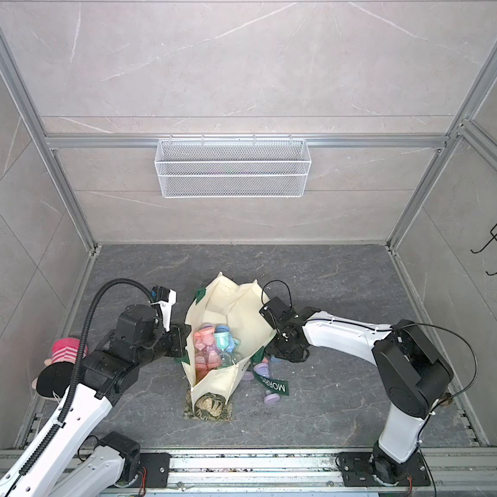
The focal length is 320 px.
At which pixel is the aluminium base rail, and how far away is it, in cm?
(205, 481), 74.3 cm
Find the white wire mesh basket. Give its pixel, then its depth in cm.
(263, 173), 95.6 cm
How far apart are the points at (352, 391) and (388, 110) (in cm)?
79.4
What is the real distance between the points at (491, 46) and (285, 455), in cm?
112.3
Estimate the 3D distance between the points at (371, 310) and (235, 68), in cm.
82.7
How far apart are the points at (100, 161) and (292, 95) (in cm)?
61.2
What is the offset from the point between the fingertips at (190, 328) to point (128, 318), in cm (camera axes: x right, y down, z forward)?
-8.1, -5.5, -21.6
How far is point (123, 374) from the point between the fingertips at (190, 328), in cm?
25.5
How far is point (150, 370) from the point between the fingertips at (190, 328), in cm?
26.2
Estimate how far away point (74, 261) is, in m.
1.175
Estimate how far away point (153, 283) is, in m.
1.118
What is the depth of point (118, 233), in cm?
123.8
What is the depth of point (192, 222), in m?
1.191
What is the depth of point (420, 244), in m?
1.135
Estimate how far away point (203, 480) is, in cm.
74.3
